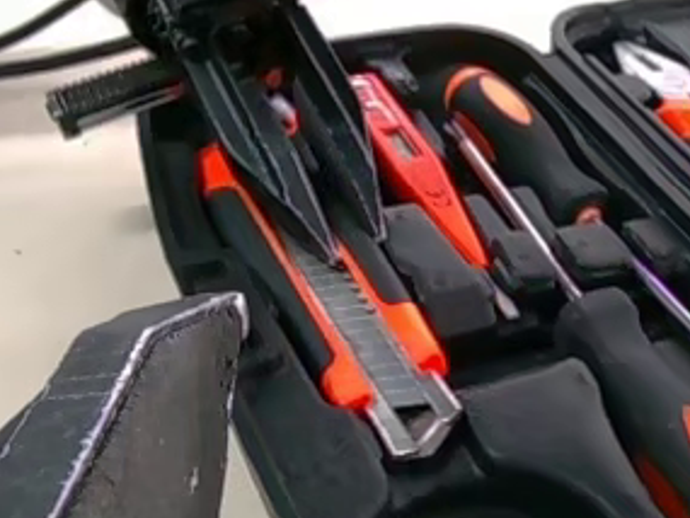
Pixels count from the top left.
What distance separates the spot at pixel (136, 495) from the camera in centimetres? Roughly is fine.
Around 7 cm
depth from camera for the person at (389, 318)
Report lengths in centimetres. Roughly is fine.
Not found
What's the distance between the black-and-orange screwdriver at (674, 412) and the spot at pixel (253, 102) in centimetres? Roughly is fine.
Around 14 cm
